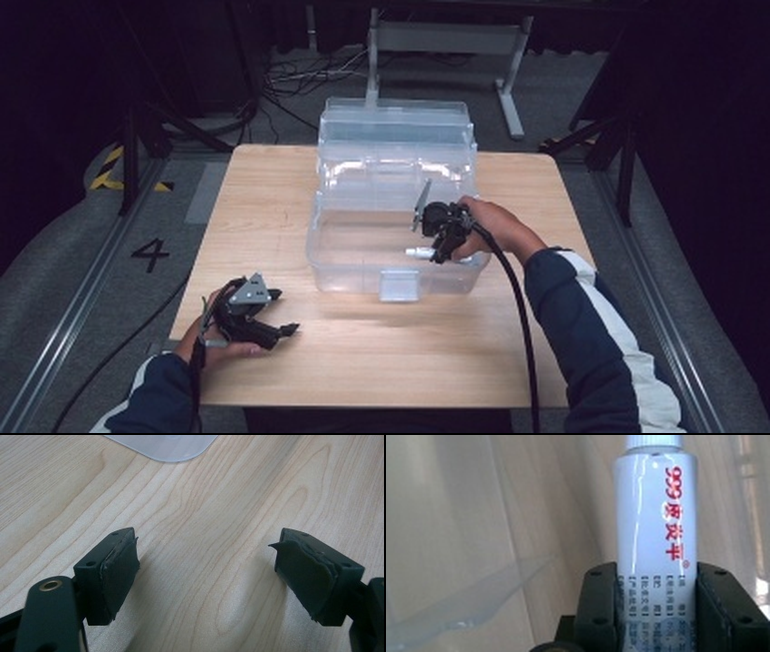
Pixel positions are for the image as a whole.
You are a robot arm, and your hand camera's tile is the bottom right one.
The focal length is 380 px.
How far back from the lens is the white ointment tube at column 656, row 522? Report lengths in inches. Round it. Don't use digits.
three inches
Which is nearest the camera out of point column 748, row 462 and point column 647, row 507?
point column 647, row 507
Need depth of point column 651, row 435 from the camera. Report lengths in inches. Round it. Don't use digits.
three inches
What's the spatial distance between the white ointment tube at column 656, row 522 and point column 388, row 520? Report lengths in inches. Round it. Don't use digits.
five inches
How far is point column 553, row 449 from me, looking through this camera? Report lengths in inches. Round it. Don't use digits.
six inches
